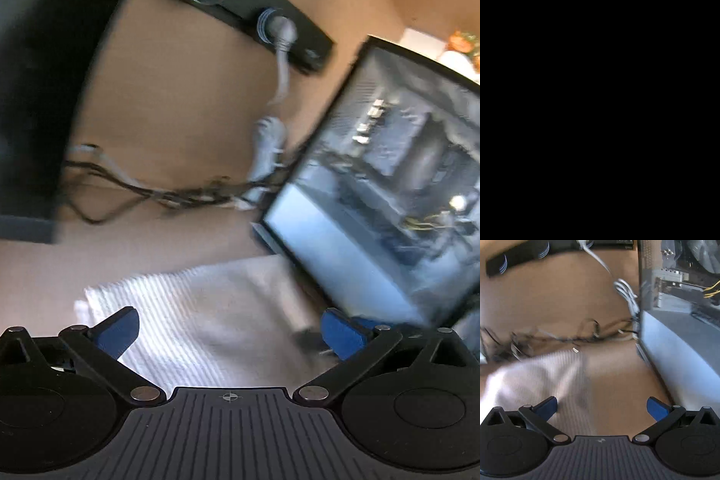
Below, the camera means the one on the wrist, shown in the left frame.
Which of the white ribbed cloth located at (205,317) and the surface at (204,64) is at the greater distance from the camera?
The surface at (204,64)

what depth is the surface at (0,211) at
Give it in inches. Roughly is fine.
5 inches

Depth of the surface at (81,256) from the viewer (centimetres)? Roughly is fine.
27 centimetres

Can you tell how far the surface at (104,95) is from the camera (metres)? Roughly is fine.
0.29 metres

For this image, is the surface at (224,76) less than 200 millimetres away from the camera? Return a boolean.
False

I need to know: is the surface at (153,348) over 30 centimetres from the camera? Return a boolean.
False

